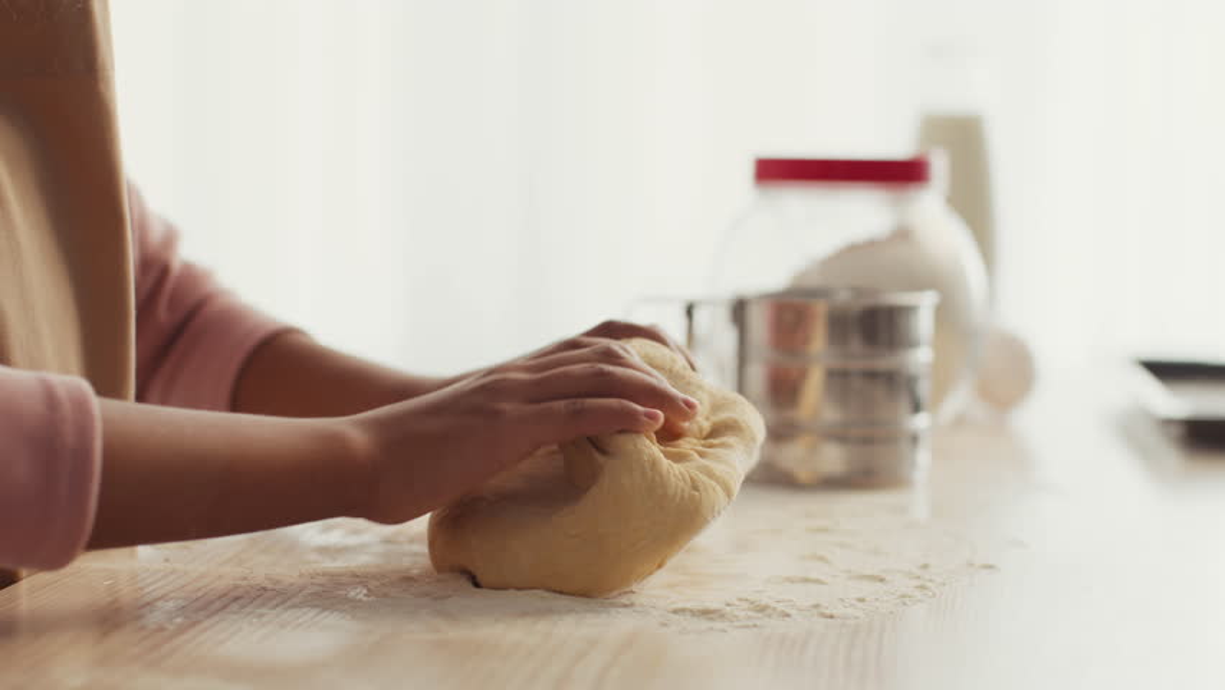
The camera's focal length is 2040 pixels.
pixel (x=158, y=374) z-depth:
119 cm
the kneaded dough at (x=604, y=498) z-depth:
90 cm
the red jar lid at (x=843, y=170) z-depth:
135 cm
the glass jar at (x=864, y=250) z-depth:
134 cm
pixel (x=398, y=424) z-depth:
87 cm
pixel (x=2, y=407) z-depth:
78 cm
